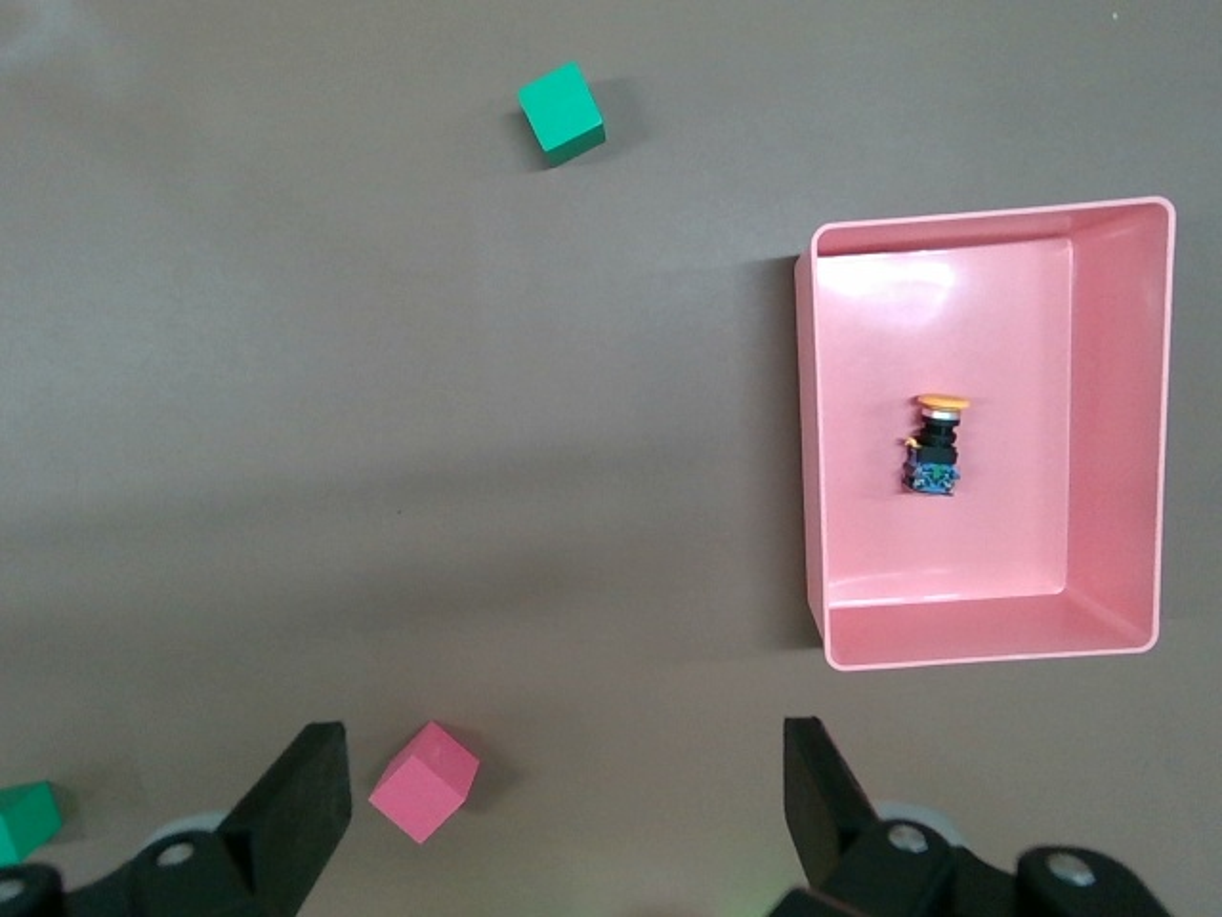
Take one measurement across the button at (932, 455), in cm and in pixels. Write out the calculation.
True span ~ 8.0 cm
Opposite edges: (928, 494), (939, 395)
Span in the image = sqrt((939 - 928)**2 + (494 - 395)**2) = 100 px
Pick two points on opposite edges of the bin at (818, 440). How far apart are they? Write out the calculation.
True span ~ 32.4 cm
Opposite edges: (983, 212), (1001, 660)
Span in the image = sqrt((1001 - 983)**2 + (660 - 212)**2) = 448 px
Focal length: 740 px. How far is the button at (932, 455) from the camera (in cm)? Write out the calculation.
Depth = focal length * true span / span in the image = 740 * 8.0 / 100 = 59.2 cm
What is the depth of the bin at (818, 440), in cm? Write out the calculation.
Depth = focal length * true span / span in the image = 740 * 32.4 / 448 = 53.5 cm
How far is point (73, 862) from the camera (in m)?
0.712
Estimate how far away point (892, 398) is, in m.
0.609
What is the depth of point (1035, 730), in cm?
65.2
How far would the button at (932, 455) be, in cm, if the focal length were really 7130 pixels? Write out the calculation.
Depth = focal length * true span / span in the image = 7130 * 8.0 / 100 = 570.4 cm
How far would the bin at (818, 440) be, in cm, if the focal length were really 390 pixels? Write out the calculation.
Depth = focal length * true span / span in the image = 390 * 32.4 / 448 = 28.2 cm
